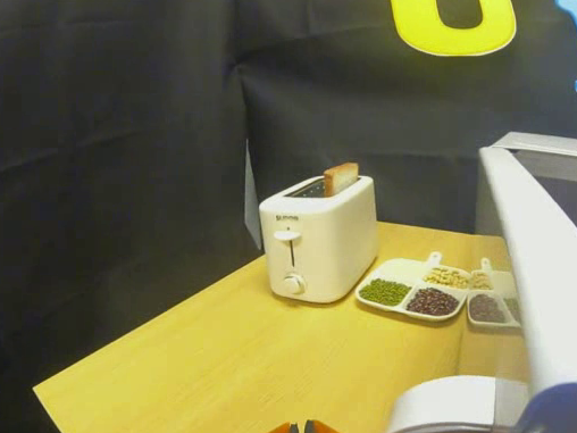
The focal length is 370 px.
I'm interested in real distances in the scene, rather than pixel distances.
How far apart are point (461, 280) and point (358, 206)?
0.21 m

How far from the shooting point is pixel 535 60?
0.59m

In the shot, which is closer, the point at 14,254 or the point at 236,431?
the point at 236,431

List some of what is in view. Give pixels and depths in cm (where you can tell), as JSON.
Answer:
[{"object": "wooden table", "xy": [203, 380], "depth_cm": 37.6}, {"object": "swung-out microwave door", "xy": [567, 311]}, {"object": "toaster", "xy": [317, 238], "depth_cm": 49.7}]

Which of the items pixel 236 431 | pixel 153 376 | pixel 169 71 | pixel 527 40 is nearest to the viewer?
pixel 236 431

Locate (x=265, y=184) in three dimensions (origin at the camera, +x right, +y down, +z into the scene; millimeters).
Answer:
(-70, -112, 1122)

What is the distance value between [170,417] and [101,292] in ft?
1.78

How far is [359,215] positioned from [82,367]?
48.6 cm

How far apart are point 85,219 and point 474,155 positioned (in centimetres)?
86.0

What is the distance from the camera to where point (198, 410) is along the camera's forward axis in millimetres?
326

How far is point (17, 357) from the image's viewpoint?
587 millimetres

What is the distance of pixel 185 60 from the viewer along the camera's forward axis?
0.89 m

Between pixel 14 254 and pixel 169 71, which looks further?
pixel 169 71

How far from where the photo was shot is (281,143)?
1.04 m

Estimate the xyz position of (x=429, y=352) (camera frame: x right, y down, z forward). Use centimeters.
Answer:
(16.2, 17.3, 37.5)

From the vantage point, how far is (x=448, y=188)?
795 millimetres

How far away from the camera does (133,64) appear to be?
77.9 cm

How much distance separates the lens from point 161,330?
494 millimetres
